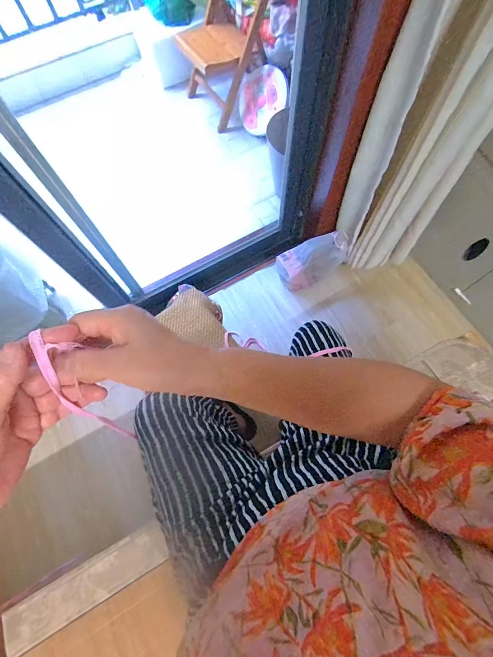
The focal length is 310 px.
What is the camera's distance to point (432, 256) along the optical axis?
1.114 metres

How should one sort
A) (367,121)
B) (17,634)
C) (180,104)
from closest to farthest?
1. (17,634)
2. (367,121)
3. (180,104)

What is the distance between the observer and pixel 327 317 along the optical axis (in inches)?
42.13

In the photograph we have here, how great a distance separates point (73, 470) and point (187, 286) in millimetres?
680

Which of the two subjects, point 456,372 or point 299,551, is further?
point 456,372

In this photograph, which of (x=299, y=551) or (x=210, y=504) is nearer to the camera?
(x=299, y=551)

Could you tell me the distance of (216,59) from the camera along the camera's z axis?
4.594ft

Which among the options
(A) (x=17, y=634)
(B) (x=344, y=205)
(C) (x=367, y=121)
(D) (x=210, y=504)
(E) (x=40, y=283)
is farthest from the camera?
(E) (x=40, y=283)

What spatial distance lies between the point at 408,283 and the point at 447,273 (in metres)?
0.171

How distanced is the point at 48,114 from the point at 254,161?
1301mm

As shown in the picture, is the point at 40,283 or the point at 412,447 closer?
the point at 412,447

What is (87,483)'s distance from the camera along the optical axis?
38.51 inches

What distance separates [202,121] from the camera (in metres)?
1.648

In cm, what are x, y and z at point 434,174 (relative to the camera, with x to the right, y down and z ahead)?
(45.5, -37.1, 74.8)

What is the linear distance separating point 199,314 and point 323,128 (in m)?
0.574

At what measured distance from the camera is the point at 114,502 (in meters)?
0.990

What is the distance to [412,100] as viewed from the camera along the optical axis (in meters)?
0.611

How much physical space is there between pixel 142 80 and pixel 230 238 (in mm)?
1019

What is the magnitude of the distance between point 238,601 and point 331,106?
0.936 m

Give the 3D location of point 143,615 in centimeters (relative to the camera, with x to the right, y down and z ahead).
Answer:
(-17.0, 47.4, 51.2)

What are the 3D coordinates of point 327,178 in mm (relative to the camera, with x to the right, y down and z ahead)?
(234, -435, 898)

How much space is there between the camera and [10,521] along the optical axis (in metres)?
0.888

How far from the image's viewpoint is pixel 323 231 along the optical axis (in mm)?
1056
